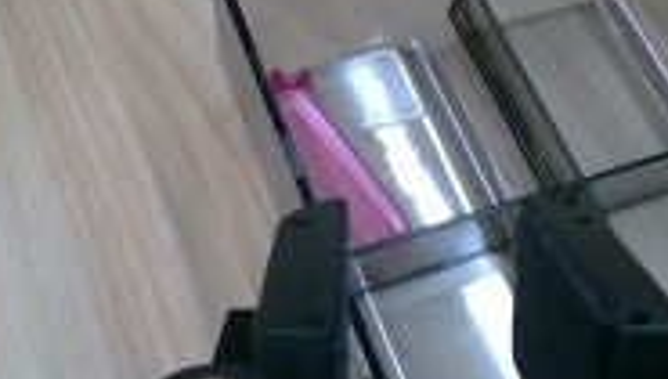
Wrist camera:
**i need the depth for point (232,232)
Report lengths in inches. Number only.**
7.1

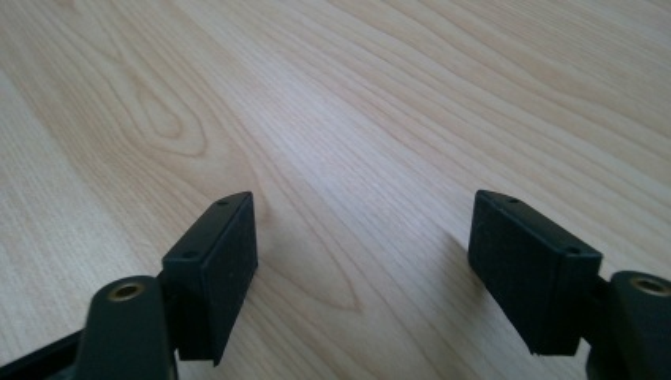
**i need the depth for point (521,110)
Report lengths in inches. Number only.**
5.5

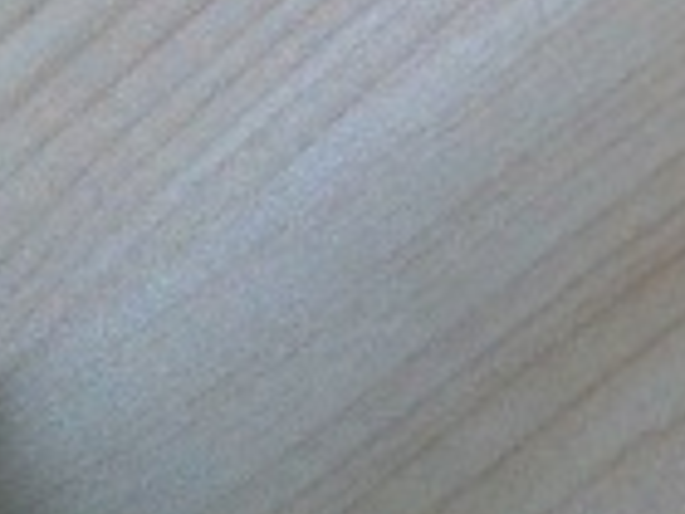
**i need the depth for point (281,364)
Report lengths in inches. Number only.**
3.9

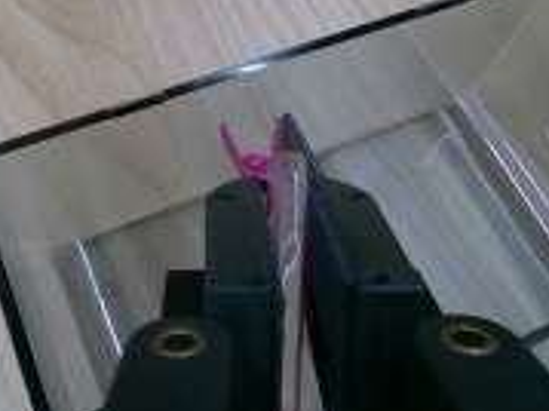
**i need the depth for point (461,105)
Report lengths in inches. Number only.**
6.9

